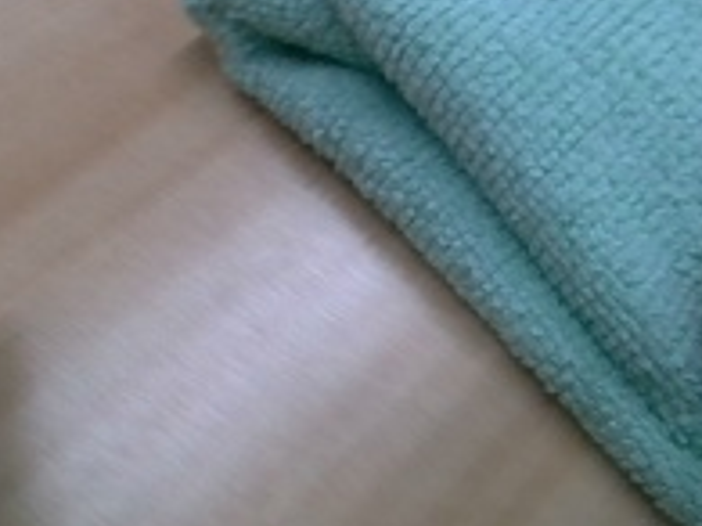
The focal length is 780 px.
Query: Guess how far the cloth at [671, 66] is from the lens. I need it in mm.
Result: That's 100 millimetres.
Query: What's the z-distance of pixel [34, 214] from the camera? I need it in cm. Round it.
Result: It's 11 centimetres away.
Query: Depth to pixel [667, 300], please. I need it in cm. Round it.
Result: Roughly 9 centimetres from the viewpoint.
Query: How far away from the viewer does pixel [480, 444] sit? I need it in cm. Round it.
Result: Pixel [480, 444] sits about 10 centimetres away.
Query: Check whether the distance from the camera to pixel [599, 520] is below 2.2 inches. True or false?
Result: false
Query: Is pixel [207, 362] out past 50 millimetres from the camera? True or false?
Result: true
